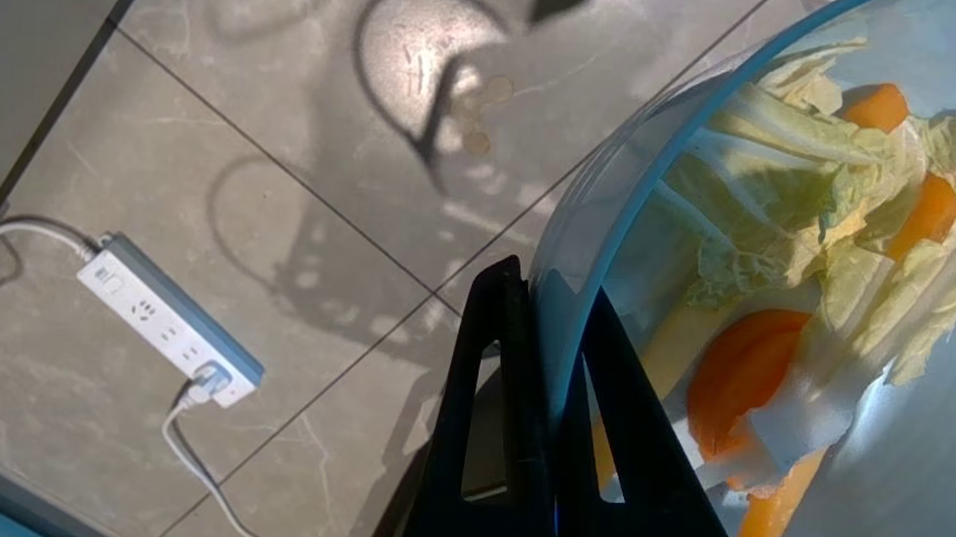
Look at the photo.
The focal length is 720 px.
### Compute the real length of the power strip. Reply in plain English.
Lengthwise, the power strip comes in at around 20.7 cm.

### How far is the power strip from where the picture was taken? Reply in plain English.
The power strip is at a depth of 71.9 cm.

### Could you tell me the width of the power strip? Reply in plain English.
To fit around the power strip, the fingers should spread 6.6 cm.

